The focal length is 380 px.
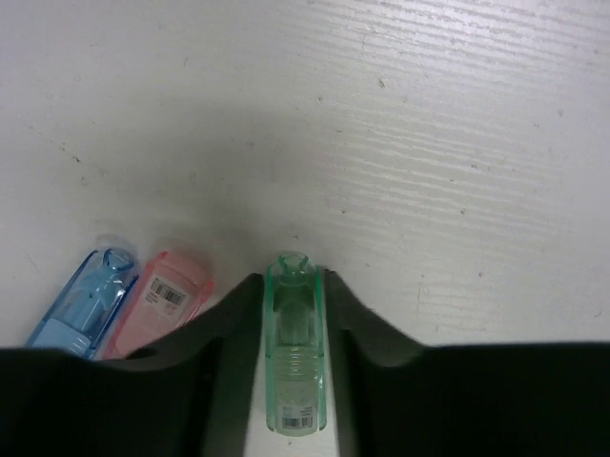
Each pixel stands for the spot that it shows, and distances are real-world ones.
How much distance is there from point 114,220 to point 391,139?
10.9 centimetres

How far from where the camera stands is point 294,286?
14.1cm

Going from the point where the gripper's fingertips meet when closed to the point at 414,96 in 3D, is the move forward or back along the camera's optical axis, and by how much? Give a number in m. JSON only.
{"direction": "back", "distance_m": 0.021}

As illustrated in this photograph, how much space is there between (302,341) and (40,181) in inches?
4.54

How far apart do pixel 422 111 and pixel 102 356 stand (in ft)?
0.532

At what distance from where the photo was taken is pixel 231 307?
4.11 inches

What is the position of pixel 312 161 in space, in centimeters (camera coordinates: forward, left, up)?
(13.6, -0.2, 2.5)

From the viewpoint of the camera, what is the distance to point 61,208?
144mm

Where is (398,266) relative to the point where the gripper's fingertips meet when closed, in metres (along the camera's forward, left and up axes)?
(0.001, -0.042, 0.005)

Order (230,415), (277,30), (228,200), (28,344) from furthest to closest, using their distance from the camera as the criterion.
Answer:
(28,344) → (228,200) → (277,30) → (230,415)

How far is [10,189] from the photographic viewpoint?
0.142 metres

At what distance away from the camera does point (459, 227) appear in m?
0.144

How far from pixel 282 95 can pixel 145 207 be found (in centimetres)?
6.7

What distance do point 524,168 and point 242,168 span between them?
10.3 centimetres

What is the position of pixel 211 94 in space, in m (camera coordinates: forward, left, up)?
(0.129, 0.033, 0.047)

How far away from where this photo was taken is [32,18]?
0.398 feet

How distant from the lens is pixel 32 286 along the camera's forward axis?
156mm

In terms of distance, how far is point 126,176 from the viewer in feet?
0.457

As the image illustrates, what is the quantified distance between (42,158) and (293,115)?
94 millimetres

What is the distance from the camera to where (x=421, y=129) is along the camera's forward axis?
0.131 meters

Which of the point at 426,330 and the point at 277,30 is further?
the point at 426,330

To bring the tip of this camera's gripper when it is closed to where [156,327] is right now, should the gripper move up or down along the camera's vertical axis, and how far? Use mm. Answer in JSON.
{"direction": "down", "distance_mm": 19}

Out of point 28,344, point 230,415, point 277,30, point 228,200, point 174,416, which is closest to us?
point 174,416

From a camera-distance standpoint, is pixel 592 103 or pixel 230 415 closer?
pixel 230 415

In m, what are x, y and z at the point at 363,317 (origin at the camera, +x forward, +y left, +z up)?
(0.096, -0.014, -0.022)

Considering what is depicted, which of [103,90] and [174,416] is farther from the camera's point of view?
[103,90]

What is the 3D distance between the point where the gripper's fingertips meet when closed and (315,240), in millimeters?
18
